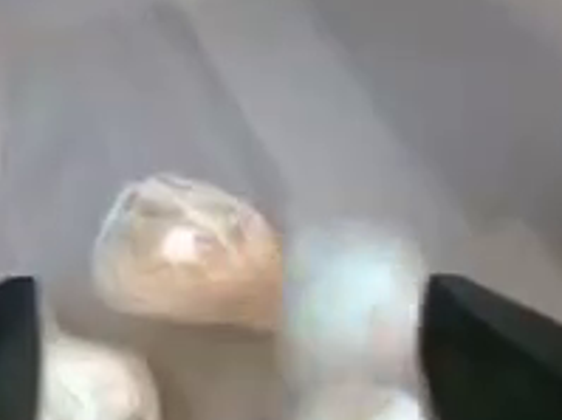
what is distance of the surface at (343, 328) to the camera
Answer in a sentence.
The depth is 23 cm.
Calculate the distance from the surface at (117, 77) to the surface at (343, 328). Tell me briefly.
Around 12 cm, point to point.
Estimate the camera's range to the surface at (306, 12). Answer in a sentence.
I'd estimate 27 cm.
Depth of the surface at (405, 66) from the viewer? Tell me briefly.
Approximately 25 cm.
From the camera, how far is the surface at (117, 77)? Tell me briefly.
About 29 cm from the camera.
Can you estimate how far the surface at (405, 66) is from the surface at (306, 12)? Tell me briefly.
Roughly 4 cm in a straight line.
